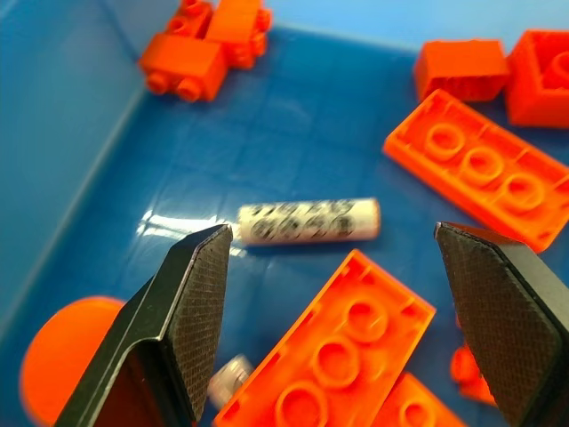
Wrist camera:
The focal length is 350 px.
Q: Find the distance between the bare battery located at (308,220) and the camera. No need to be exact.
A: Maybe 13 centimetres.
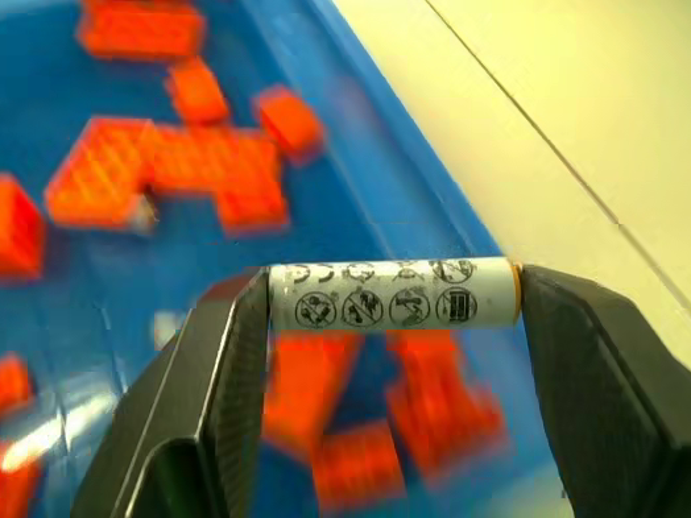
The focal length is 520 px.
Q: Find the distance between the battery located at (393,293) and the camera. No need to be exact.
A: Maybe 10 centimetres.
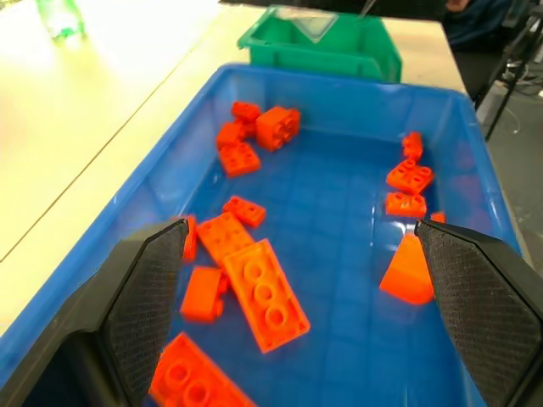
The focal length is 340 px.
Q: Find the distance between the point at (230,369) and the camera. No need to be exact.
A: Maybe 19 centimetres.
